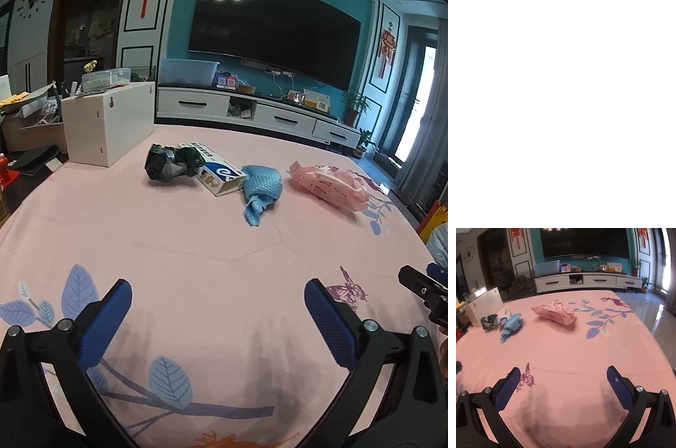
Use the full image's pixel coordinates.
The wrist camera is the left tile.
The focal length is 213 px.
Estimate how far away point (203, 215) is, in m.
0.246
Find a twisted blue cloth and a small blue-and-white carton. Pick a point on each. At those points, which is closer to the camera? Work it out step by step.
Twisted blue cloth: at (261, 190), depth ≈ 25.3 cm
Small blue-and-white carton: at (218, 170), depth ≈ 28.9 cm
Depths: 25.3 < 28.9
Closer: twisted blue cloth
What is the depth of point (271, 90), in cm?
174.1
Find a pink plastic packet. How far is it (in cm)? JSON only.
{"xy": [329, 187], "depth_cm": 28.7}
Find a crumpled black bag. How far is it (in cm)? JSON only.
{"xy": [170, 161], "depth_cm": 25.3}
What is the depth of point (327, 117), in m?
1.687
